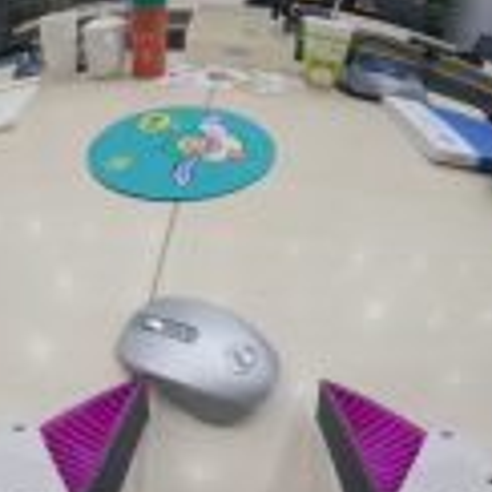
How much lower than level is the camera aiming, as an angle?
45°.
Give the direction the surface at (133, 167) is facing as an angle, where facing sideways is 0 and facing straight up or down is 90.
89°.
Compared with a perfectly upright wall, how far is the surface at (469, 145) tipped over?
89°.
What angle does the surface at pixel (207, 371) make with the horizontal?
11°.
